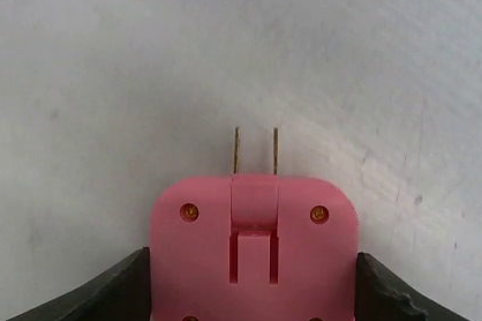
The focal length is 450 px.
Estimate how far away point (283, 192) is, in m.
0.138
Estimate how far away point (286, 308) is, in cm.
14.1
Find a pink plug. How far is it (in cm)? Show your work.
Pixel: (254, 252)
Edge pixels: (150, 241), (356, 241)
Size in the image = 356 - 150 = 206 px
Real size ~ 6.3 cm
Distance = focal length * real size / size in the image = 450 * 6.3 / 206 = 13.8 cm
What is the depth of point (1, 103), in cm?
15.7
